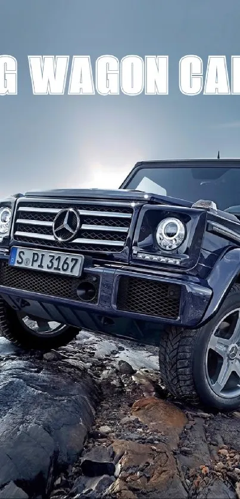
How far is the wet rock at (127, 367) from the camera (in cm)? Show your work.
Opposite edges: (119, 371), (135, 371)
Real size ≈ 12.1 cm
Size in pixels = 135 − 119 = 16 px
Focal length ≈ 410 px
Distance = focal length × real size ÷ size in pixels = 410 × 12.1 ÷ 16 = 310.1 cm
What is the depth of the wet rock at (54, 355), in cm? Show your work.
Opposite edges: (43, 359), (65, 357)
Real size ≈ 17.0 cm
Size in pixels = √((65 − 43)² + (359 − 357)²) = 22 px
Distance = focal length × real size ÷ size in pixels = 410 × 17.0 ÷ 22 = 316.8 cm
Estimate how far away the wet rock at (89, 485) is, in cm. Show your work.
Opposite edges: (70, 492), (114, 478)
Real size ≈ 20.0 cm
Size in pixels = √((114 − 70)² + (492 − 478)²) = 46 px
Distance = focal length × real size ÷ size in pixels = 410 × 20.0 ÷ 46 = 178.3 cm
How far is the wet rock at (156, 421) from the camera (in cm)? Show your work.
Opposite edges: (133, 403), (178, 442)
Real size ≈ 34.0 cm
Size in pixels = √((178 − 133)² + (442 − 403)²) = 60 px
Distance = focal length × real size ÷ size in pixels = 410 × 34.0 ÷ 60 = 232.3 cm
